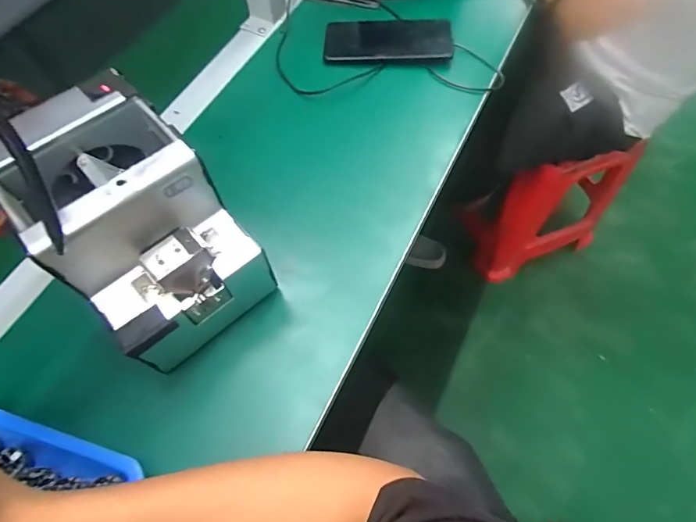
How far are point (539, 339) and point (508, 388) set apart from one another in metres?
0.19

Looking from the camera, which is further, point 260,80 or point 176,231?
point 260,80

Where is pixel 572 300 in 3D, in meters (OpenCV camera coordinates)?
(0.634, 0.112, 1.243)

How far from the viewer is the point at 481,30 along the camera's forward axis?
2.210ft

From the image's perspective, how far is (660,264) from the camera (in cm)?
127.3

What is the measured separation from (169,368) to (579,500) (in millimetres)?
961

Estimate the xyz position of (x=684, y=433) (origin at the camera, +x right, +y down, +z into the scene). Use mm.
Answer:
(807, 413, 1042)

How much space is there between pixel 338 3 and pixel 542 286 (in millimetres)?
963

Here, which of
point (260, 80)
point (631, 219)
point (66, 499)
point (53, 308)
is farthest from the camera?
point (631, 219)

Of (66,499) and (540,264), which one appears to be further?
(540,264)

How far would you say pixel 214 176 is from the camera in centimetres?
51.2

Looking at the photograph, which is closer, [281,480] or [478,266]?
[281,480]

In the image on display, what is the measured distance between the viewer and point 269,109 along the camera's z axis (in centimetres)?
55.3

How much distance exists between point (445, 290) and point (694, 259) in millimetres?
755

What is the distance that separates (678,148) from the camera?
149.1 centimetres

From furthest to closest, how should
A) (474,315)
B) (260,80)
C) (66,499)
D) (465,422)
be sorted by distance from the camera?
1. (474,315)
2. (465,422)
3. (260,80)
4. (66,499)

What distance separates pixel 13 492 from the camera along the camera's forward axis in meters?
0.25

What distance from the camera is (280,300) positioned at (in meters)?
0.43

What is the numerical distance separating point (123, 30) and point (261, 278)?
78.4cm

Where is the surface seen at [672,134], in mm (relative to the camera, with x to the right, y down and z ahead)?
(1112, -430, 1498)

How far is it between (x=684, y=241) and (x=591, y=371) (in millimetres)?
553

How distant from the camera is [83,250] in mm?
316

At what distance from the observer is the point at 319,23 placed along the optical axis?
2.019 feet
